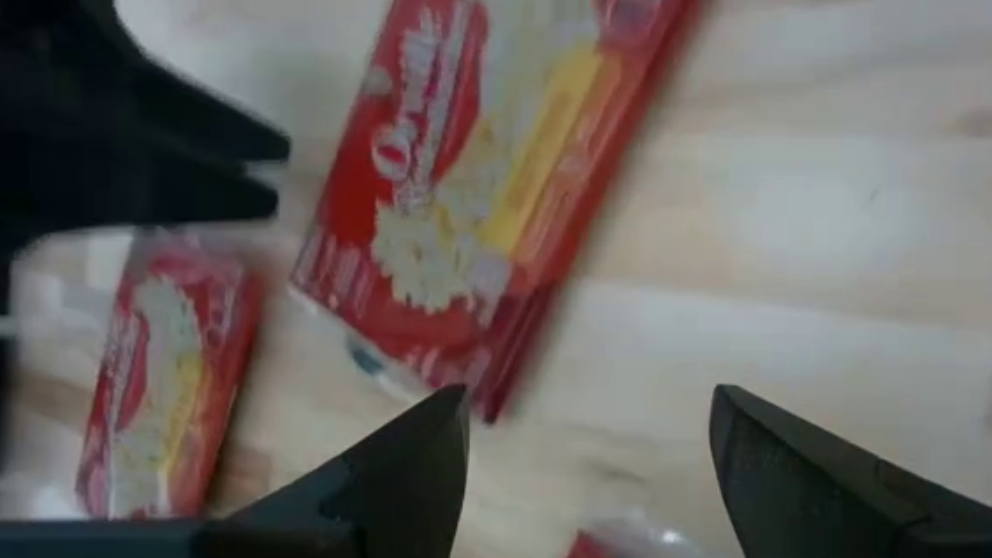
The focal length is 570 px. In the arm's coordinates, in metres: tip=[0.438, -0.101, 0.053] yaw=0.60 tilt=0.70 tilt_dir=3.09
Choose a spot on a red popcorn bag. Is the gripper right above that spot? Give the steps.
Red popcorn bag: pixel (510, 80)
Where the gripper would land: (651, 395)
Gap right in the picture ~ -0.035 m
Gap up in the picture ~ 0.081 m
Picture right, in the arm's axes = (cos(yaw), sin(yaw)) = (cos(0.60), sin(0.60)) = (0.825, 0.565)
Picture up, in the arm's axes = (-sin(yaw), cos(yaw)) = (-0.565, 0.825)
Move = gap right * picture right + gap up * picture up = -0.035 * (0.825, 0.565) + 0.081 * (-0.565, 0.825) = (-0.075, 0.047) m
Goal = tip + move = (0.438, -0.101) + (-0.075, 0.047) = (0.363, -0.054) m
Distance to move = sqrt((-0.075)**2 + 0.047**2) = 0.089 m
Lined up (within 0.02 m)? 0.089 >= 0.02, so no
